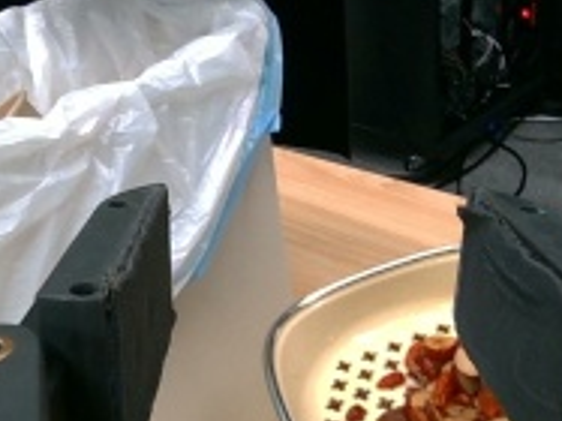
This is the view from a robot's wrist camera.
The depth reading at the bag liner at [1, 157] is 8 inches.
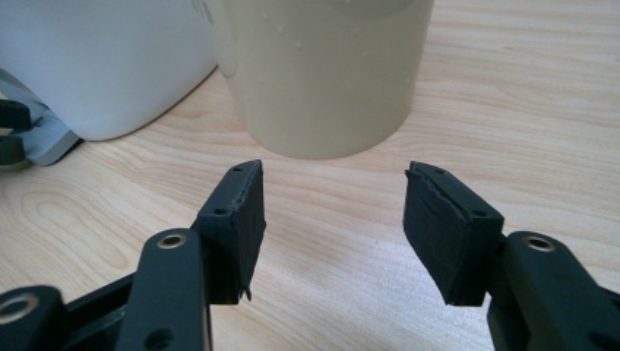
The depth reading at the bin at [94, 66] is 9 inches.
